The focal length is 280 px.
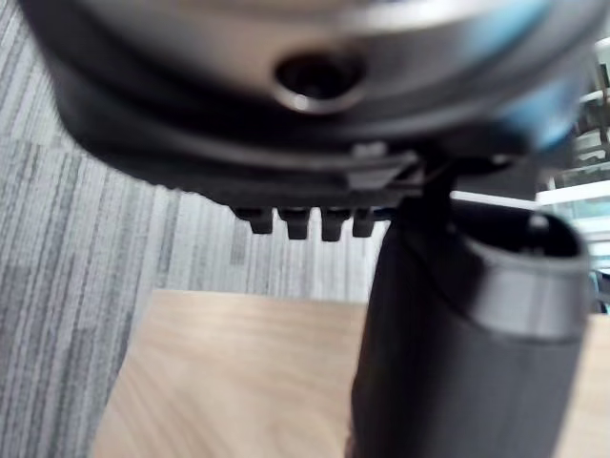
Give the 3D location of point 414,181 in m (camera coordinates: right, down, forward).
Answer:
(0.019, -0.013, 0.056)

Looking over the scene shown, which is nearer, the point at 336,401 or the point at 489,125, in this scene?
the point at 489,125

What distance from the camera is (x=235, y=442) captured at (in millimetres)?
148

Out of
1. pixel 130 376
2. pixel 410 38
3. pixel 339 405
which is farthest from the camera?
pixel 130 376

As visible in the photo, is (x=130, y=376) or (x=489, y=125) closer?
(x=489, y=125)

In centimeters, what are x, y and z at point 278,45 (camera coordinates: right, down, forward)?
(-0.5, -2.9, 4.0)

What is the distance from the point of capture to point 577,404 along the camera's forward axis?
0.064 metres

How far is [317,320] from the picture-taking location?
138 millimetres

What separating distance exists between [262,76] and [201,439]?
0.657ft

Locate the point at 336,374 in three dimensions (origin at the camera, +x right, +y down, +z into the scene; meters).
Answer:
(0.008, 0.053, 0.119)

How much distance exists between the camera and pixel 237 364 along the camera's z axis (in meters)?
0.174

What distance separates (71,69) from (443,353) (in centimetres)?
7.4

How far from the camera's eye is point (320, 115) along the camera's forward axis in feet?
0.153

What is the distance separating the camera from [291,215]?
0.351 feet

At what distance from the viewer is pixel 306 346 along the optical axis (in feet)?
0.451

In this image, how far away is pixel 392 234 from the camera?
2.52 inches

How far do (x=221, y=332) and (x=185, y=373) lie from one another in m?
0.052

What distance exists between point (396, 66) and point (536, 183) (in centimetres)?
3.1

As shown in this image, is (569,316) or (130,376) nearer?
(569,316)

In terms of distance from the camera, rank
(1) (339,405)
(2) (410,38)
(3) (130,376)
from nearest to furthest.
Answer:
1. (2) (410,38)
2. (1) (339,405)
3. (3) (130,376)

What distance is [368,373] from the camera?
0.065 m

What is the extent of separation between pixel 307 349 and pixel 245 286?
0.403m

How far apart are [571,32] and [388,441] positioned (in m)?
0.073
